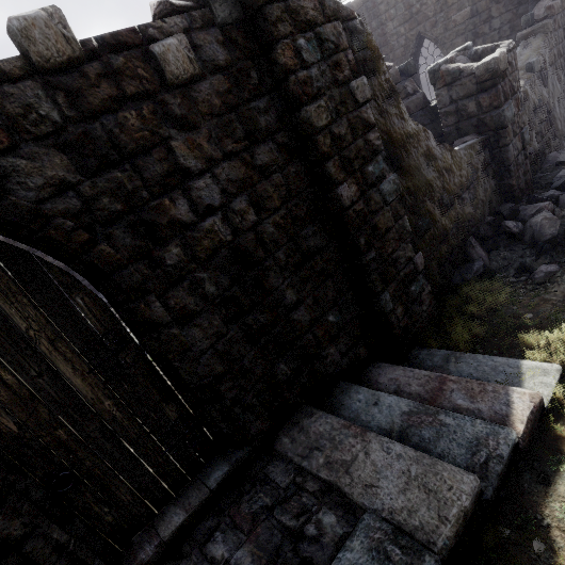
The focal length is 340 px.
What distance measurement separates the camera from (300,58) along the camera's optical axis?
4.20 meters

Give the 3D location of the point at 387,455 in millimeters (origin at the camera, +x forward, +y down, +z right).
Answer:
(3524, 1835, 1116)

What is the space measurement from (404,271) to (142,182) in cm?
413

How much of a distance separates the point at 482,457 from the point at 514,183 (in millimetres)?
7338

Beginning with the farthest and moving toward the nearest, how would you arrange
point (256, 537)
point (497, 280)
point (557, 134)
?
point (557, 134)
point (497, 280)
point (256, 537)

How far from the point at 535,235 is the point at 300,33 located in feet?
19.3

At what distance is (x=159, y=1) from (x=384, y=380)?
545 cm

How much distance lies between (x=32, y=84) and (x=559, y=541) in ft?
19.7

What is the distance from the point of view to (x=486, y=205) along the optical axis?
7.86 meters

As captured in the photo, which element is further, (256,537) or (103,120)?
(256,537)

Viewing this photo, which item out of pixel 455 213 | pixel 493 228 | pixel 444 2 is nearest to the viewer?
pixel 455 213

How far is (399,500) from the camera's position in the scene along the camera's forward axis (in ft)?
10.2

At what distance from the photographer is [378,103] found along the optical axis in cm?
553

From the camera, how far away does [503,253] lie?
7.10m

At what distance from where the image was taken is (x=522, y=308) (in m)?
5.72

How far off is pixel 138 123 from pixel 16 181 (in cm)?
119

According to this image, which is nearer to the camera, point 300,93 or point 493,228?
point 300,93

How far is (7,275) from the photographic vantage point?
309 cm

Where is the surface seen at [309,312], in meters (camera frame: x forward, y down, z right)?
(4.83, 0.44, 0.40)

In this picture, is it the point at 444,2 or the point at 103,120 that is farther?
the point at 444,2

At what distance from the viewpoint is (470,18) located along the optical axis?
14.7 metres

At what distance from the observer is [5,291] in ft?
10.1

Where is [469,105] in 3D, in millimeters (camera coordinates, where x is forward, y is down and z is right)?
(7855, -4082, 4334)
